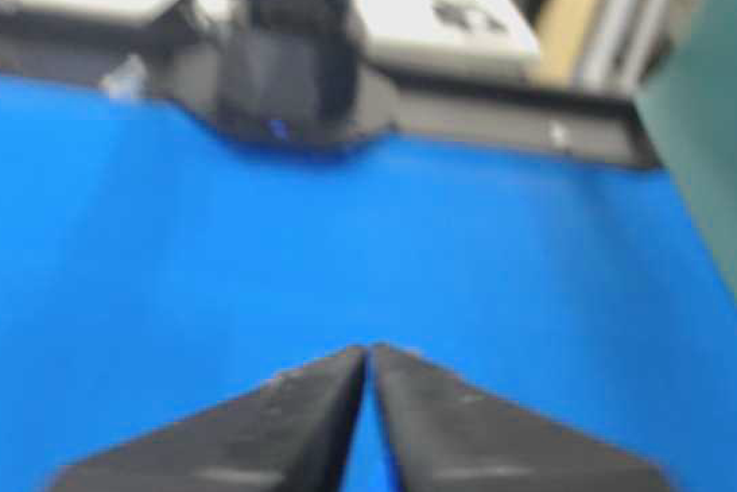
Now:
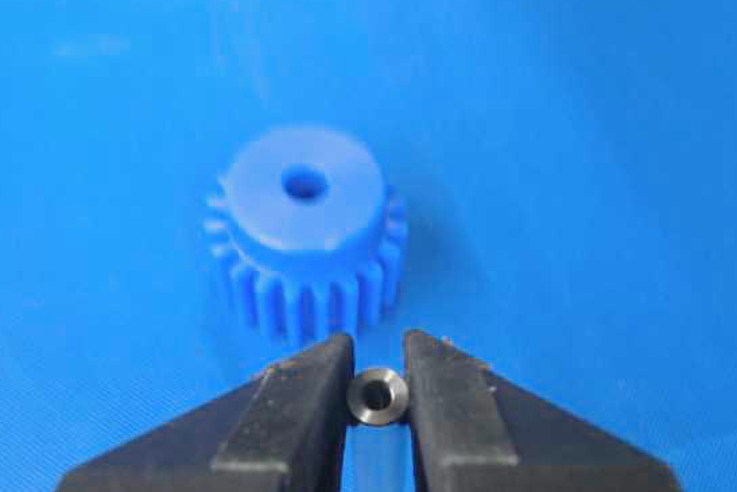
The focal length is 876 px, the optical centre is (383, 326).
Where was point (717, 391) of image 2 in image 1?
out of view
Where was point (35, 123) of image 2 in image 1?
hidden
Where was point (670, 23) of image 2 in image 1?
[712, 428]
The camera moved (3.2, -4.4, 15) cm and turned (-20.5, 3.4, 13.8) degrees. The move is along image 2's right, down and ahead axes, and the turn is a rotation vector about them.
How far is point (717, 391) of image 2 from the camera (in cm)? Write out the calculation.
Same point in image 1: out of view, so can't triangulate
Depth by eye ≈ 28.4 cm
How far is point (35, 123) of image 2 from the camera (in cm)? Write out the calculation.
Same point in image 1: hidden, so can't triangulate
Depth by eye ≈ 32.7 cm
